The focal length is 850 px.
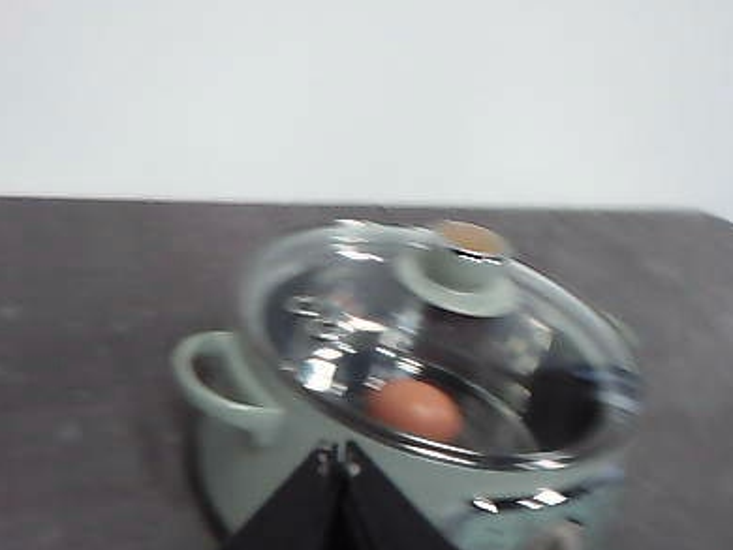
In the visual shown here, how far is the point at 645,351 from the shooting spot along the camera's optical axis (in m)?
0.82

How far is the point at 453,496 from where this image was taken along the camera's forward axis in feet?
1.30

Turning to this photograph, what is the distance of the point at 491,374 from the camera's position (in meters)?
0.57

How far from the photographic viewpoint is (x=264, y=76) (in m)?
0.85

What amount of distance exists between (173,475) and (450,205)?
589 millimetres

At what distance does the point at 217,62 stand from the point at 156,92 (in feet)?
0.21

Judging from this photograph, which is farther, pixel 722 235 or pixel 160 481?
pixel 722 235

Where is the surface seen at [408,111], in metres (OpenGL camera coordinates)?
(0.046, 0.180, -0.945)

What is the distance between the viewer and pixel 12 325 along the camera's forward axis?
62.8cm

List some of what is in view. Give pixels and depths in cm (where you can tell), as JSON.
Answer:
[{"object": "lid", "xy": [446, 344]}, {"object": "brown egg", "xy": [418, 408], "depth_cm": 51.2}]

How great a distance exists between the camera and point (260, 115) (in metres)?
0.87

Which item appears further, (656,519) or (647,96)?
(647,96)

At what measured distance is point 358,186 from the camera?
38.29 inches

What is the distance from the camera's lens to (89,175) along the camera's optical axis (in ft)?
2.72

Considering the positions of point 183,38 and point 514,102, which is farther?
point 514,102

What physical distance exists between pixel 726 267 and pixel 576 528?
2.352 feet

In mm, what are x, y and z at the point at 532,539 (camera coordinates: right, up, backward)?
(81, -129, -415)

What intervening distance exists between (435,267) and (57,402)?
0.28 metres
